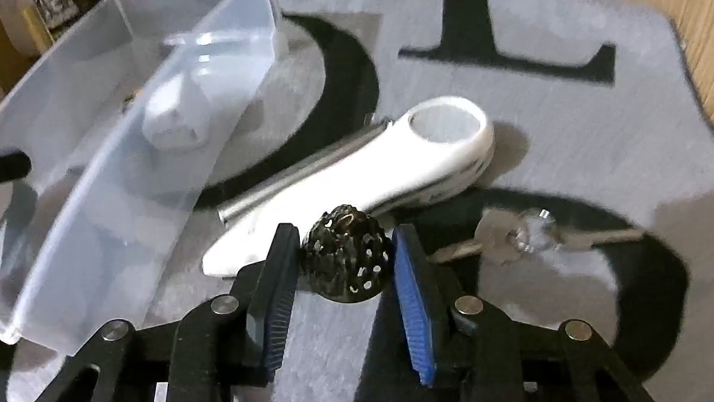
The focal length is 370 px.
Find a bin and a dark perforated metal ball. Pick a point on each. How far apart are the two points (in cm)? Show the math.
Bin: at (115, 133), depth ≈ 12.7 cm
Dark perforated metal ball: at (347, 258), depth ≈ 11.1 cm
Offset in the image plane ≈ 10.1 cm
Depth offset = 12.7 - 11.1 = 1.6 cm
Total distance = sqrt(offset in the image plane^2 + depth offset^2) = sqrt(10.1^2 + 1.6^2) = 10.2 cm
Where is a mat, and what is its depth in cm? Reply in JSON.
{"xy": [590, 293], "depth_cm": 12.5}
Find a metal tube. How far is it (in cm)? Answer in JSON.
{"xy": [303, 168], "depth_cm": 18.2}
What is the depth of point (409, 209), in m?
0.172
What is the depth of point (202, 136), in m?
0.192
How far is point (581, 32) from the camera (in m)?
0.243
